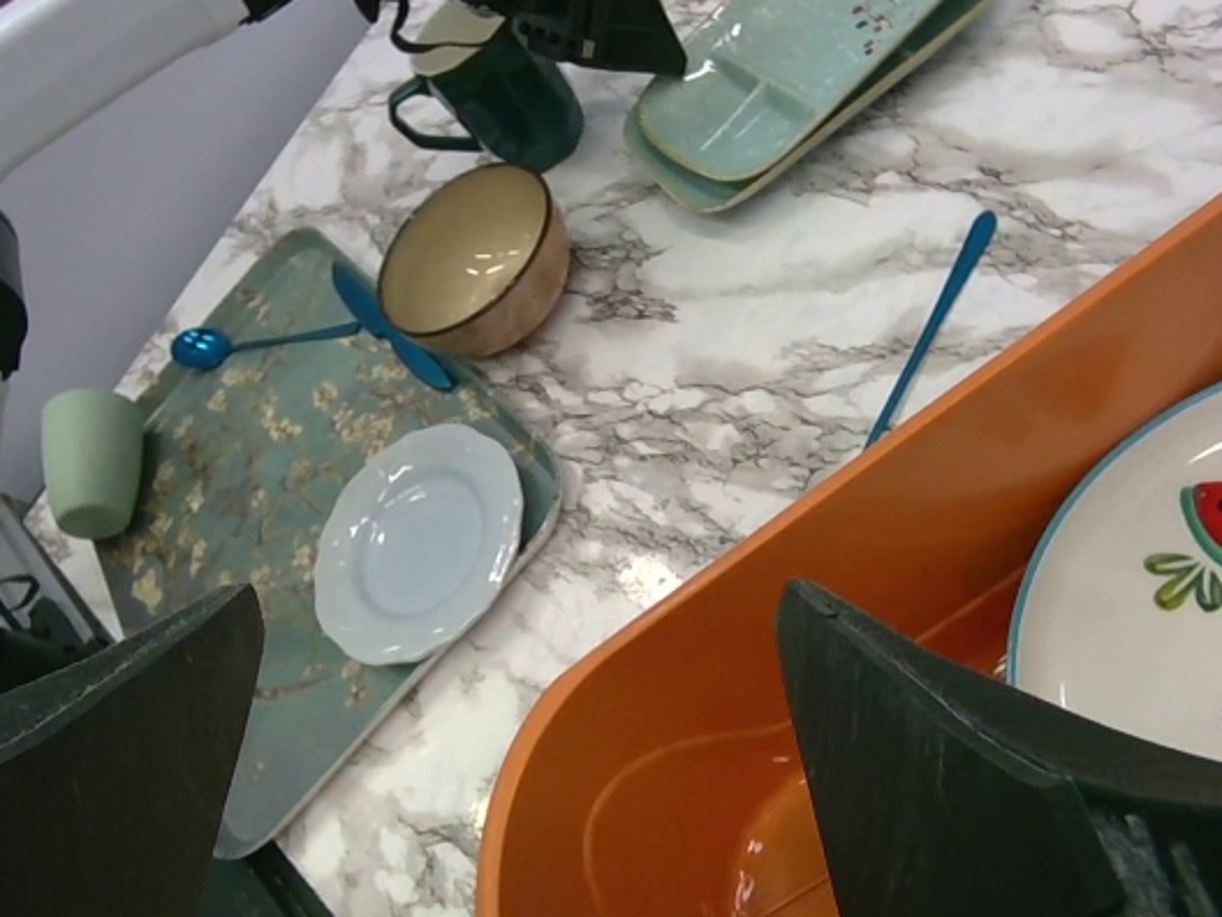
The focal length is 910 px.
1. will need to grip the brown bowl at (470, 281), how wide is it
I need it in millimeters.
121
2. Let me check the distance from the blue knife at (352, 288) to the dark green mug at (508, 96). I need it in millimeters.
199
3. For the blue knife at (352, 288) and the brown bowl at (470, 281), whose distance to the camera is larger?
blue knife
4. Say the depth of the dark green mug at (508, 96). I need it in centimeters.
59.2
